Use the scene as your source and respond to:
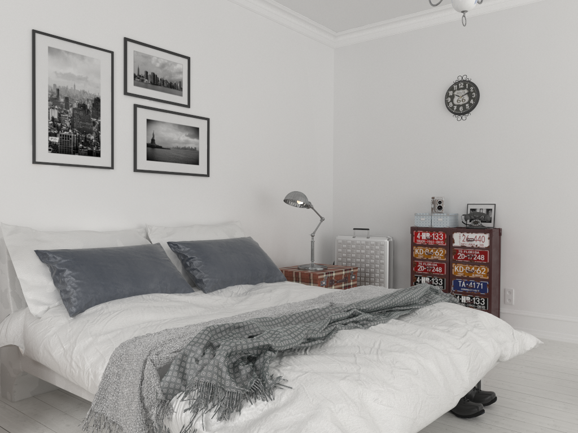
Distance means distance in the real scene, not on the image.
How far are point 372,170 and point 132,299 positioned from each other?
3.24 m

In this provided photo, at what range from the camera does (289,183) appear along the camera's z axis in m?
5.02

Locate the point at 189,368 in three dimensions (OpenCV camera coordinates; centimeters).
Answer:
(-37, 56, 185)

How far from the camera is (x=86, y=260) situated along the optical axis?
276 cm

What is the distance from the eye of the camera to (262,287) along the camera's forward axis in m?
3.53

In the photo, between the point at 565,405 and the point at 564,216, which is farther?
the point at 564,216

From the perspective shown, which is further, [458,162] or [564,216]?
[458,162]

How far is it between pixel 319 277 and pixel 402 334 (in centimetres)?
188

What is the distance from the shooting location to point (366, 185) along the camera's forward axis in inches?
211

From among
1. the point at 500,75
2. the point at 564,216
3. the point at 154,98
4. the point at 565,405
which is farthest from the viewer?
the point at 500,75

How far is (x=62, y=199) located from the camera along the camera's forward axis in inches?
126

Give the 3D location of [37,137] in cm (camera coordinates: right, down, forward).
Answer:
(-153, -48, 306)

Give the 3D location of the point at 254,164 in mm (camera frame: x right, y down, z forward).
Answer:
(-319, -475, 4602)

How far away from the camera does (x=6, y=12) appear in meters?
2.91

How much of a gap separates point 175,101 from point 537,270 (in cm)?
335

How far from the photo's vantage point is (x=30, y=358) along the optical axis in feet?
8.27

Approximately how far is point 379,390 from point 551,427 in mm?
1364

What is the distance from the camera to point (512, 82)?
4436mm

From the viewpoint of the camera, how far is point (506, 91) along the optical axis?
448 centimetres

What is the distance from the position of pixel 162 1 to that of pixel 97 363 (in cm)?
278

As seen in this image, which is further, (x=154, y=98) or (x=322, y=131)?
(x=322, y=131)

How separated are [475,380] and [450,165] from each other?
2.89 m

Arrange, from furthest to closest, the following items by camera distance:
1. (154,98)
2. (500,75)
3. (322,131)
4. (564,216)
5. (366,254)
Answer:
(322,131) → (366,254) → (500,75) → (564,216) → (154,98)
